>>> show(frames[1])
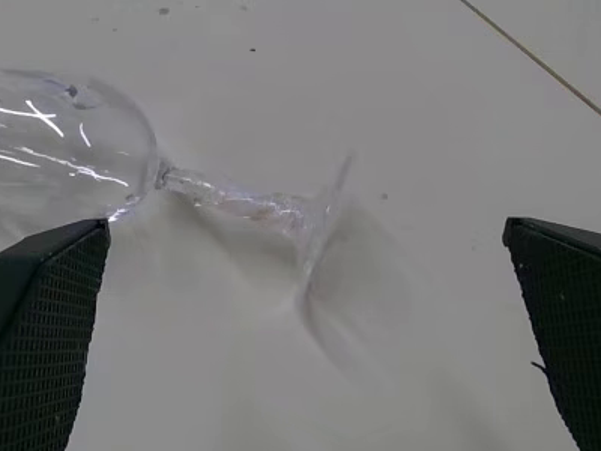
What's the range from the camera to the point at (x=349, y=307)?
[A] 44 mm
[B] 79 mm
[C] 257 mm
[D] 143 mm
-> [C]
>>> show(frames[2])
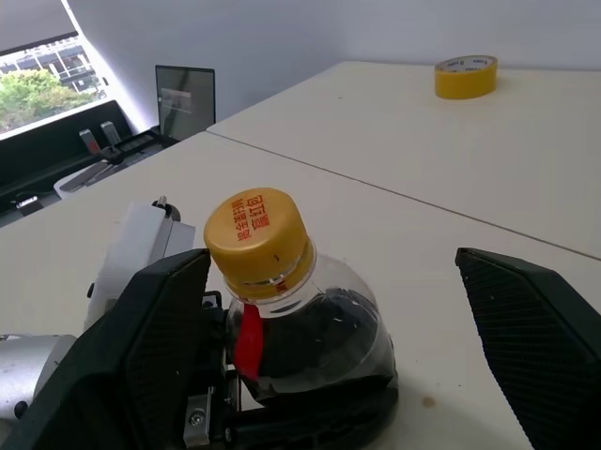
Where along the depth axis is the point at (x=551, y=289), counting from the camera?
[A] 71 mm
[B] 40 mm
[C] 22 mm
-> [A]
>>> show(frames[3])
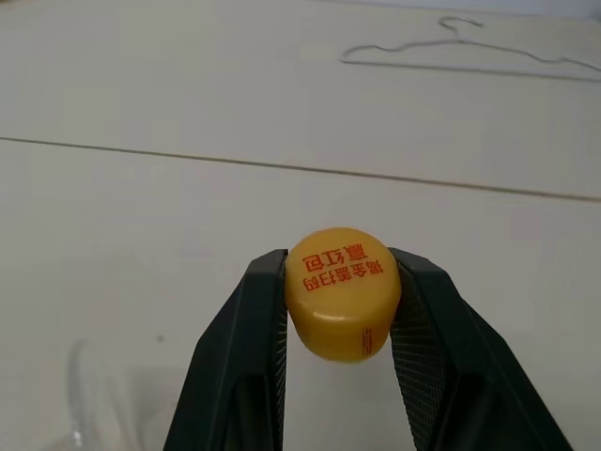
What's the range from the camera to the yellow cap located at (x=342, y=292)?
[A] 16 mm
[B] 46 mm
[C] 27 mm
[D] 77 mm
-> [D]
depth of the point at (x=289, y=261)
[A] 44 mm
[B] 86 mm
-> [B]
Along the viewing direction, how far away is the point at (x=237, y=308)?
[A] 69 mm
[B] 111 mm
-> [A]
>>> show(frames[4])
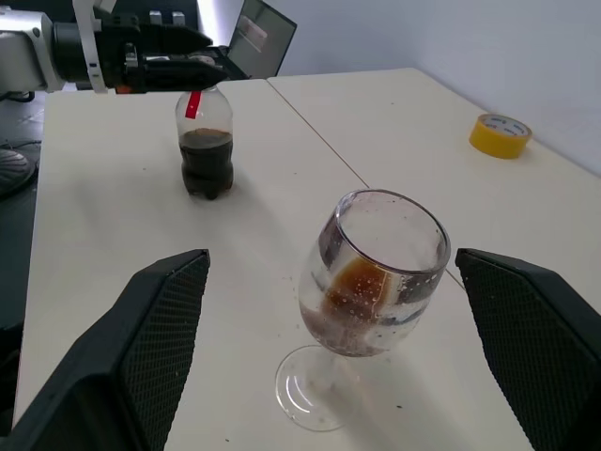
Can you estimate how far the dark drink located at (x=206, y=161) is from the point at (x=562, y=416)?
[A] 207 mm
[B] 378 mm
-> [B]
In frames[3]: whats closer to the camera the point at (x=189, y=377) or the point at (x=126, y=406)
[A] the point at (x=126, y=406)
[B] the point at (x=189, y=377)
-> [B]
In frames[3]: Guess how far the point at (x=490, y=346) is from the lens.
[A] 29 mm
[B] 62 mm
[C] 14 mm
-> [B]
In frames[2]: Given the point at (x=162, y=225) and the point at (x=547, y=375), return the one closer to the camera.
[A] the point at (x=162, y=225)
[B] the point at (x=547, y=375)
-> [B]
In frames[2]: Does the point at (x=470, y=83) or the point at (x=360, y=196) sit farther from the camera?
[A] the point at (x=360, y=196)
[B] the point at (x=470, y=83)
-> [B]
